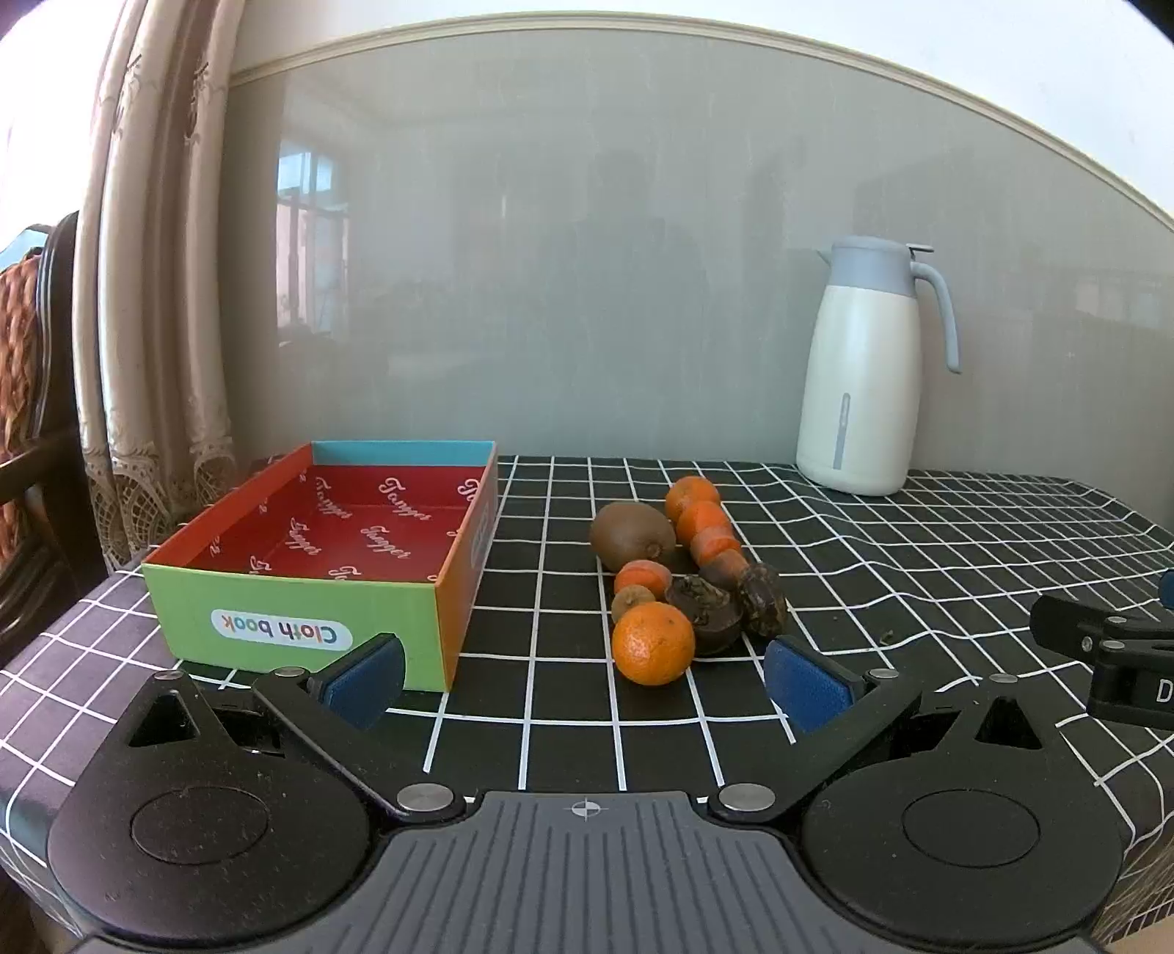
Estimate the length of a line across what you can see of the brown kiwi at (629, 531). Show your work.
True size ≈ 5.3 cm
Edges: (590, 544), (668, 520)
Apparent size = √((668 − 590)² + (544 − 520)²) = 82 px
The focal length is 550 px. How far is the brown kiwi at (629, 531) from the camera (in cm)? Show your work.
Distance = focal length × true size ÷ apparent size = 550 × 5.3 ÷ 82 = 35.5 cm
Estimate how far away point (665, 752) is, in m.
0.21
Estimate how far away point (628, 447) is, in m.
0.64
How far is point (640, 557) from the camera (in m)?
0.34
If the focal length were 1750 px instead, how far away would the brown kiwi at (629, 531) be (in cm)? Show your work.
Distance = focal length × true size ÷ apparent size = 1750 × 5.3 ÷ 82 = 113.1 cm
